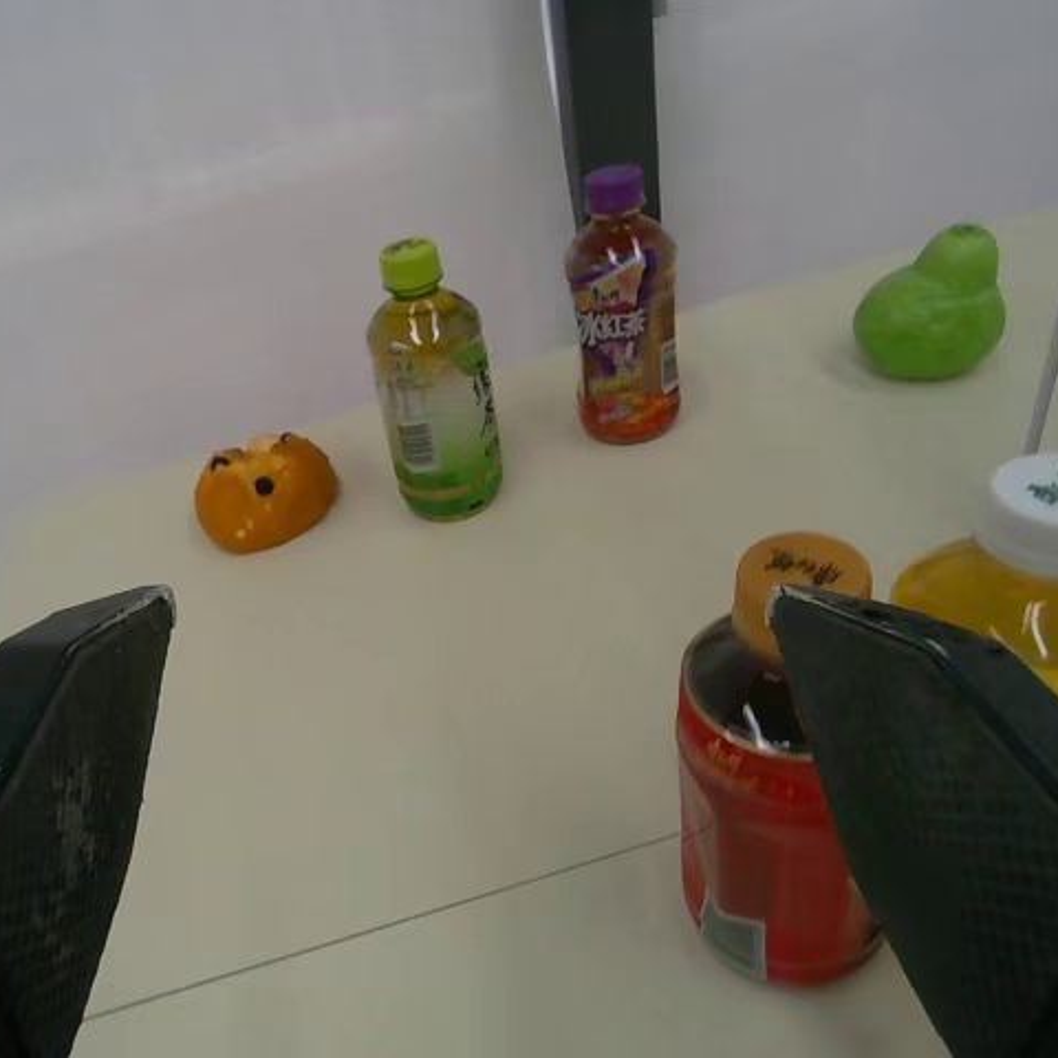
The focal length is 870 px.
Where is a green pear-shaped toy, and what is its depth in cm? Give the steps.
Pixel: (931, 309)
Edge pixels: (904, 266), (980, 361)
Span in the image = √((980 − 904)² + (361 − 266)²) = 122 px
Real span ≈ 7.0 cm
Depth = focal length × real span ÷ span in the image = 870 × 7.0 ÷ 122 = 49.9 cm
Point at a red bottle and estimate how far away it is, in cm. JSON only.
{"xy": [768, 821], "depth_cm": 21.7}
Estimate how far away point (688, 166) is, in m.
0.734
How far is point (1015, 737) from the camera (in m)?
0.065
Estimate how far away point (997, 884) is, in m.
0.066
